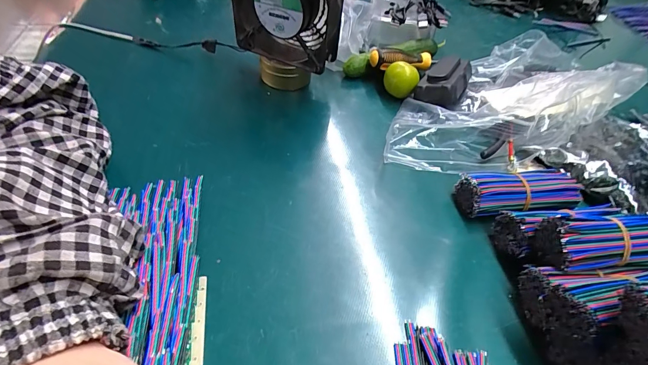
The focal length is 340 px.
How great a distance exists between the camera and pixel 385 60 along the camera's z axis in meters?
0.44

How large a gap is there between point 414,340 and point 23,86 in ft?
1.08

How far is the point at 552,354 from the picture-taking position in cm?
23.7

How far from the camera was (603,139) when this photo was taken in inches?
14.81

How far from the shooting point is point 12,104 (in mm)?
245

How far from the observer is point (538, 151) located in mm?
365

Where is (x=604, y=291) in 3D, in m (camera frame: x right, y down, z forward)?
(0.163, 0.064, 0.196)

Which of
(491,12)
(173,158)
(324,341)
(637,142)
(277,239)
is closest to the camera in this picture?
(324,341)

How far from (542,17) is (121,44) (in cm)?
71.5

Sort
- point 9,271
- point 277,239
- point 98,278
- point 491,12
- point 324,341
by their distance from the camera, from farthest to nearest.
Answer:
point 491,12, point 277,239, point 324,341, point 98,278, point 9,271

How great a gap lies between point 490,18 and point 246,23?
0.48m

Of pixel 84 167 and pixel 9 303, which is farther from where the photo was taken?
pixel 84 167

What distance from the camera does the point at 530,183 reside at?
1.020 feet

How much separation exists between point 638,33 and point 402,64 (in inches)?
20.83

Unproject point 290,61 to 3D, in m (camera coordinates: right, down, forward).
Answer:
(-0.041, -0.146, 0.420)

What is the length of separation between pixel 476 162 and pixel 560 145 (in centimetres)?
9.1

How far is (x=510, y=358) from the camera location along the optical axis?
236 mm

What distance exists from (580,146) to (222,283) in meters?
0.38

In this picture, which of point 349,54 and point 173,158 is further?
point 349,54

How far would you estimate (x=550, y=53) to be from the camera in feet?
1.52

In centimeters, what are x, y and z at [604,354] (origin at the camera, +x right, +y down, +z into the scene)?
(17.3, 10.7, 20.7)

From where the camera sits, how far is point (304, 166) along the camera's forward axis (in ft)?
1.14

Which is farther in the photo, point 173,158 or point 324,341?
point 173,158
